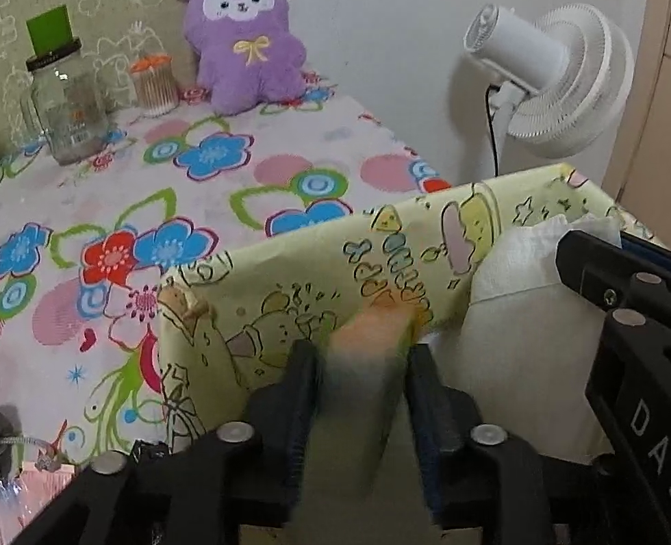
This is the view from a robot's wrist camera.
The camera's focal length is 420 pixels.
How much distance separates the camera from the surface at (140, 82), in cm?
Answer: 46.6
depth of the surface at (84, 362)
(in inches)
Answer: 9.4
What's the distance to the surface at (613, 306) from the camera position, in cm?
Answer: 9.6
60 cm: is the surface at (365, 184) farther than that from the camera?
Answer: No.
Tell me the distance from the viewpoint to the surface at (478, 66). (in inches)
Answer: 28.7
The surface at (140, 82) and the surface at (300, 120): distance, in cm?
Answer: 23.0
